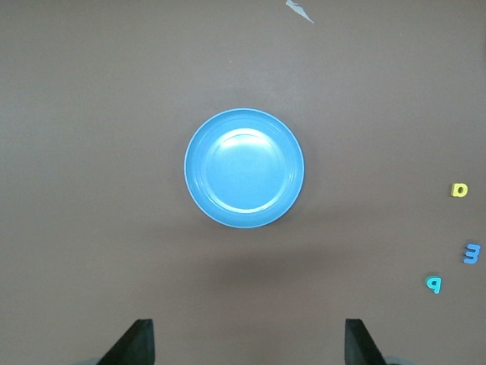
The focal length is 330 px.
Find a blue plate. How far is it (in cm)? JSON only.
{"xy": [245, 158], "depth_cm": 55.2}
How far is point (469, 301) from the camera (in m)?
0.61
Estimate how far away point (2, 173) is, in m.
0.55
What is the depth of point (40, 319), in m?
0.59
